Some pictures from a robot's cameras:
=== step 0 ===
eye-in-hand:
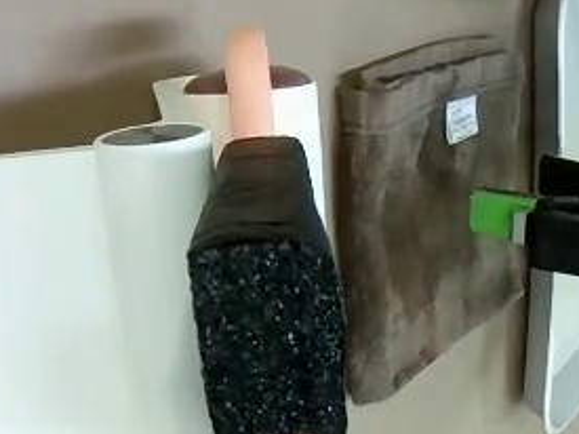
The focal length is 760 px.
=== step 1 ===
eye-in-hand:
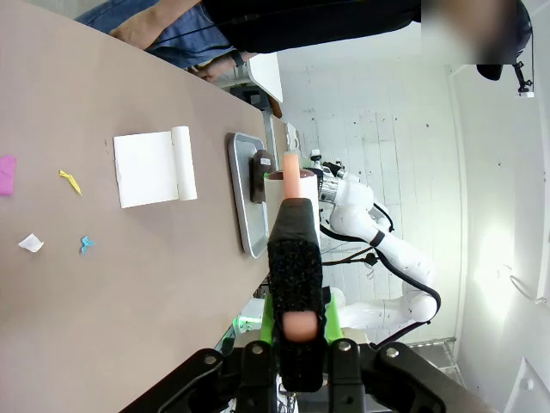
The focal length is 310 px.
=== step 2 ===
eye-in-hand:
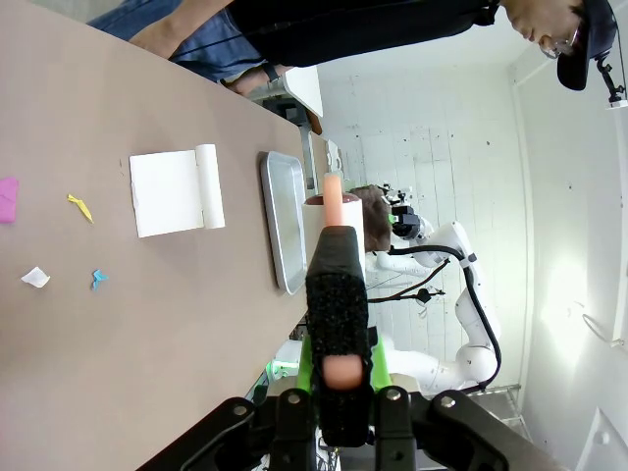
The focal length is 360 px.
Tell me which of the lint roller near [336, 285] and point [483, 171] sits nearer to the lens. The closer one is the lint roller near [336, 285].
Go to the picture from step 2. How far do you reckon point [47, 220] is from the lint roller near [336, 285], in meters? Around 0.313 m.
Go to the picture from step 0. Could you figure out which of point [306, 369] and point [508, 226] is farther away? point [508, 226]
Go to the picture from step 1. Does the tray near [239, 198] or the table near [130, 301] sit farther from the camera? The tray is more distant.
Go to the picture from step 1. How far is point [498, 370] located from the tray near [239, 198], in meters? ~2.948 m
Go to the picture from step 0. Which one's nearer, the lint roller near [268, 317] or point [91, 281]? The lint roller near [268, 317] is nearer.
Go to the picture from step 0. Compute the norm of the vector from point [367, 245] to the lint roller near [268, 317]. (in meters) About 0.252 m.
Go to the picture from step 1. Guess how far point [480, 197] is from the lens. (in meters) Its depth is about 2.718 m.
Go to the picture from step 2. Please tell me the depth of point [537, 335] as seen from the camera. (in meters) The camera is 3.001 m from point [537, 335].
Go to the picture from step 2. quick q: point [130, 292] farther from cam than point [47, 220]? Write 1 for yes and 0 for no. 1
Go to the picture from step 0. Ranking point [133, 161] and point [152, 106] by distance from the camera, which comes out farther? Point [152, 106], I'd say.
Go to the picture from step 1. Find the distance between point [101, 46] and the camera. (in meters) Somewhere near 0.359 m.
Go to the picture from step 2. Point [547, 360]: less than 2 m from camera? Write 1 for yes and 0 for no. 0
